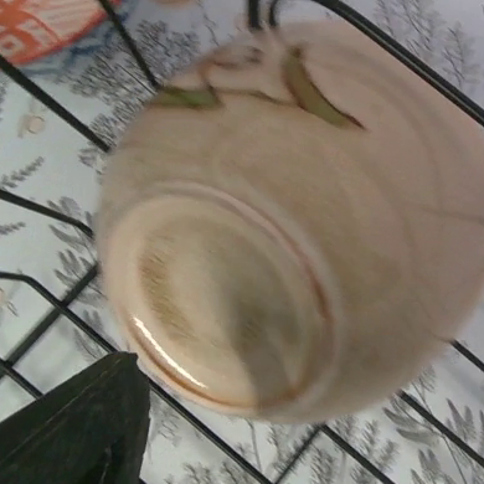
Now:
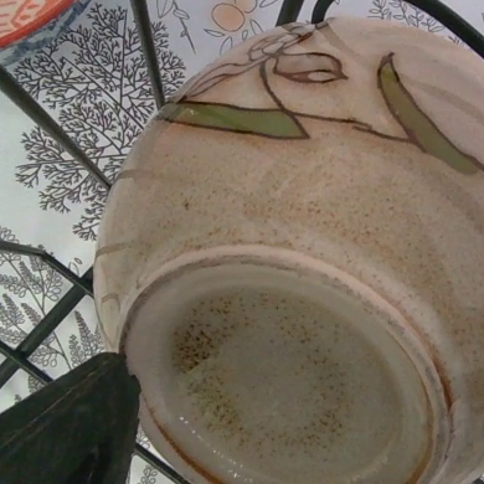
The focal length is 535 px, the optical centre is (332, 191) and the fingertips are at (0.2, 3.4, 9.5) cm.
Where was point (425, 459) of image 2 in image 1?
[311, 358]
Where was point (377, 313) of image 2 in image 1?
[259, 228]
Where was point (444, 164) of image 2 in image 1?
[322, 120]
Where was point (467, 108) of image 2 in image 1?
[359, 79]
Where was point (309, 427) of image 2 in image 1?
[238, 334]
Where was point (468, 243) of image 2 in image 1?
[334, 178]
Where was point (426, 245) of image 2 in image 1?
[299, 178]
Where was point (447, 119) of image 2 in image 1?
[333, 88]
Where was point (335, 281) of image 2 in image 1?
[230, 205]
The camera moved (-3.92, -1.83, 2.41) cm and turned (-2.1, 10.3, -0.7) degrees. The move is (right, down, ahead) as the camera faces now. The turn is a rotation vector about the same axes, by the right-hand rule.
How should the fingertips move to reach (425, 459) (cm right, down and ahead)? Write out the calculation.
Same point in image 1: (311, 358)
Lens distortion: small
Without the rotation = (311, 358) rotated by (2.1, -10.3, 0.7) degrees = (212, 340)
Parallax in x = 212 - 425 = -213 px
Pixels from centre = 212 - 332 = -120 px
Depth = (focal length × move right - pixels from centre × move ahead) / parallax = (535 × (-3.92) - (-120) × 2.41) / (-213) = (-2097.2 - (-289.2)) / (-213) = -1808 / (-213) = 8.5 cm
Right of the camera = (x - centre x) × depth / focal length = (425 - 332) × 8.5 / 535 = 1.5 cm
Down from the camera = (y - centre y) × depth / focal length = (459 - 191) × 8.5 / 535 = 4.3 cm
From the fingertips = (right, down, depth) - fingertips = (1.5, 4.3, 8.5) - (0.2, 3.4, 9.5) = (1.3, 0.9, -1.0) cm
If I closed now, would that point be between the fingertips? yes
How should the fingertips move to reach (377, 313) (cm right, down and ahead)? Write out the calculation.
Same point in image 1: (259, 228)
Lens distortion: small
Without the rotation = (259, 228) rotated by (2.1, -10.3, 0.7) degrees = (157, 208)
Parallax in x = 157 - 377 = -220 px
Pixels from centre = 157 - 332 = -175 px
Depth = (focal length × move right - pixels from centre × move ahead) / parallax = (535 × (-3.92) - (-175) × 2.41) / (-220) = (-2097.2 - (-421.75)) / (-220) = -1675.45 / (-220) = 7.6 cm
Right of the camera = (x - centre x) × depth / focal length = (377 - 332) × 7.6 / 535 = 0.6 cm
Down from the camera = (y - centre y) × depth / focal length = (313 - 191) × 7.6 / 535 = 1.7 cm
From the fingertips = (right, down, depth) - fingertips = (0.6, 1.7, 7.6) - (0.2, 3.4, 9.5) = (0.4, -1.7, -1.9) cm
If I closed now, would that point be between the fingertips? no
